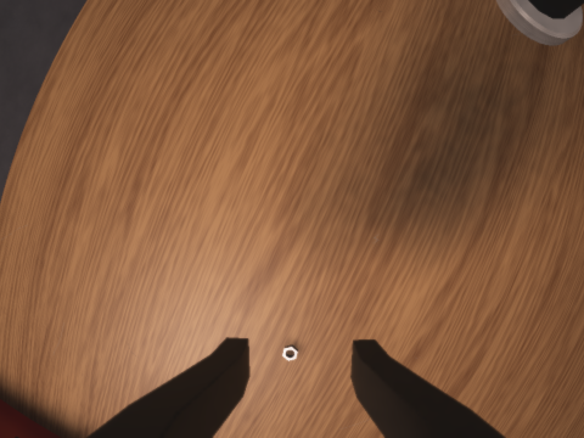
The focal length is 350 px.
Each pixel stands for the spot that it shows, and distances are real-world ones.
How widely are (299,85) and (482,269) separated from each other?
18.8 cm

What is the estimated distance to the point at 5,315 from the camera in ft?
0.863

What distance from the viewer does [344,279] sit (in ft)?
0.785

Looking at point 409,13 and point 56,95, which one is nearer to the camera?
point 409,13

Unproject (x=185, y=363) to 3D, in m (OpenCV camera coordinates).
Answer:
(-0.082, 0.110, 0.249)

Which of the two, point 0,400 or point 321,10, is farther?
point 0,400

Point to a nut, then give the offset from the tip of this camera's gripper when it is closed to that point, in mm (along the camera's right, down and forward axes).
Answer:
(290, 357), offset (-5, 40, 100)

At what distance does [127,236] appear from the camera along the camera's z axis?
0.820 feet

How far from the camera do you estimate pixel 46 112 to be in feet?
0.835

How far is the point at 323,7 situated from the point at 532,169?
203 mm

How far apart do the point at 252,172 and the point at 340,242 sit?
0.077 m

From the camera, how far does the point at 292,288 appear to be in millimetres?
242

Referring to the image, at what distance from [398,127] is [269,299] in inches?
5.94

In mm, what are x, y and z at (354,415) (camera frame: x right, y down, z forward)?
(47, 151, 241)

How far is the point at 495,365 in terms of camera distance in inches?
9.13

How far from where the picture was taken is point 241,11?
24.1 centimetres

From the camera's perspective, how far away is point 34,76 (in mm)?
393
